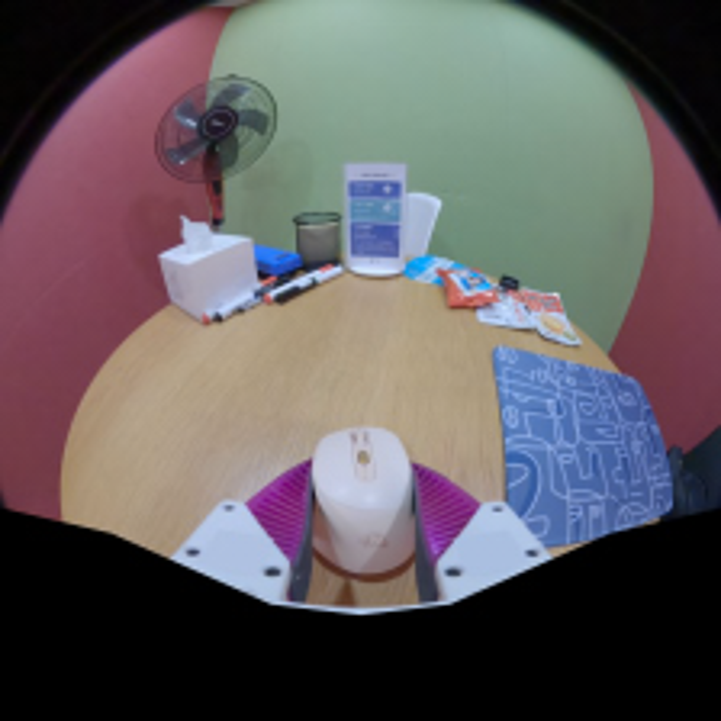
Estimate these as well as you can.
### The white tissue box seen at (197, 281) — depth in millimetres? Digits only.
331

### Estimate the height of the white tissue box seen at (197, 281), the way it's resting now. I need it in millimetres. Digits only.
93

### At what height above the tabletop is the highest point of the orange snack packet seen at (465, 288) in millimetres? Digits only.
34

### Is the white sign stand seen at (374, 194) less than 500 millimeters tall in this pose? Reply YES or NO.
YES

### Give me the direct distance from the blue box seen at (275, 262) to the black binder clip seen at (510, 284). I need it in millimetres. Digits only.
427

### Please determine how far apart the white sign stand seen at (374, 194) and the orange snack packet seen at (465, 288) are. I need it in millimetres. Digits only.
209

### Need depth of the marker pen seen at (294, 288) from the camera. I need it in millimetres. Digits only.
411

